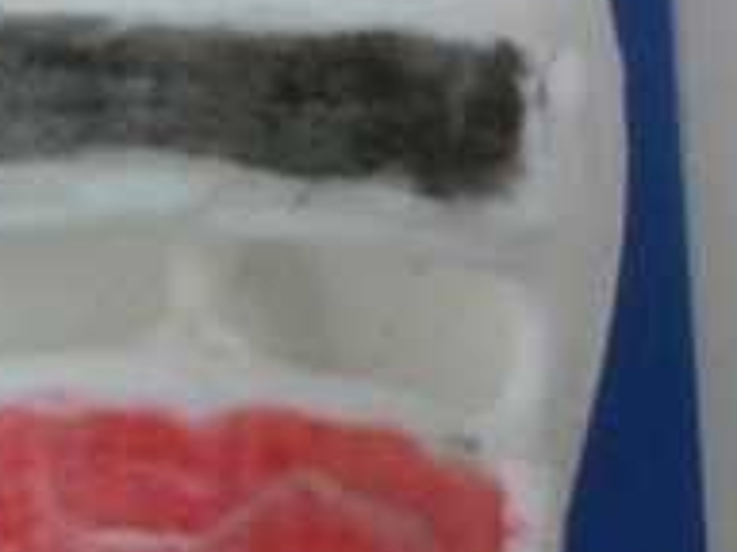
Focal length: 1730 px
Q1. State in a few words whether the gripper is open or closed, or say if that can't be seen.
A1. Can't be seen

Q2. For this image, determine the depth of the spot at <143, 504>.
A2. Approx. 0.089 metres.

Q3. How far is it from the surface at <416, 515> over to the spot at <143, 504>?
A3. Approx. 0.016 metres.

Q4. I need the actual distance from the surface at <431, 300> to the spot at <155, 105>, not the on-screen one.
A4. Approx. 0.019 metres.

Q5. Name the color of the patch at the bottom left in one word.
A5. Red

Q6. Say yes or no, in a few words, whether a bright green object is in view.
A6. No, nothing bright green

